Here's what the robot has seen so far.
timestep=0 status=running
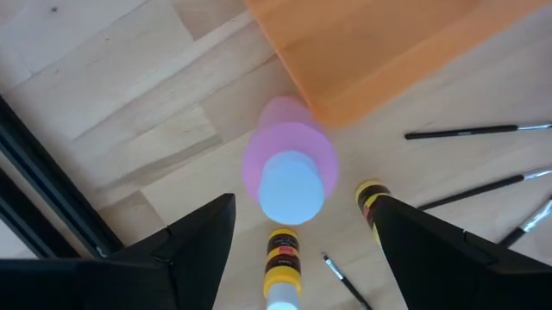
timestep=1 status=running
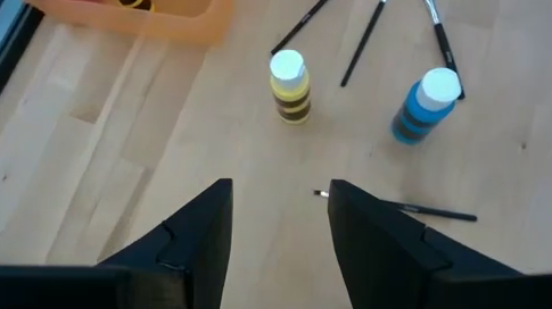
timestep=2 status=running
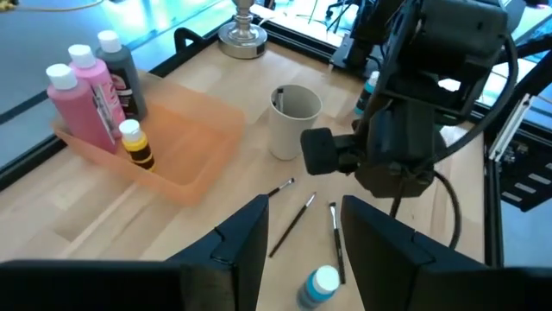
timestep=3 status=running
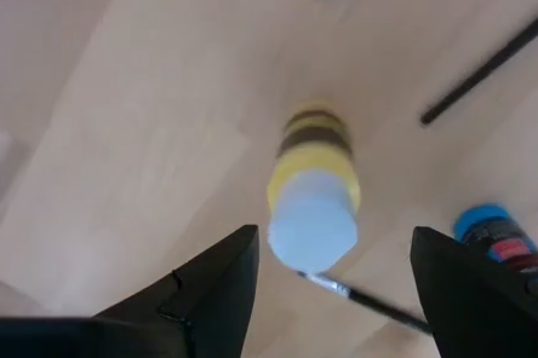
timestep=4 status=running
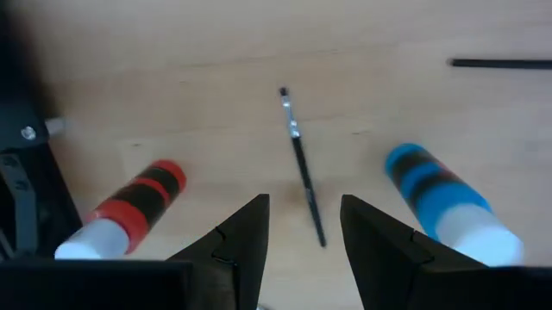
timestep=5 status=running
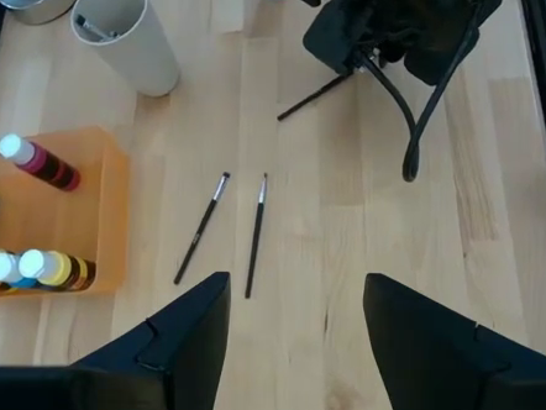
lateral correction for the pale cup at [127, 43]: left
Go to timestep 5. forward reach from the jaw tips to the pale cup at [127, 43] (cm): 34
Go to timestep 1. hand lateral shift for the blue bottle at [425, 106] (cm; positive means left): -12
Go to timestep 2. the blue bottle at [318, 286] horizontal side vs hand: right
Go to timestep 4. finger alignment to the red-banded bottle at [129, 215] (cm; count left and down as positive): [10, 3]
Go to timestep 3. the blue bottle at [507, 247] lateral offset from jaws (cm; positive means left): -9
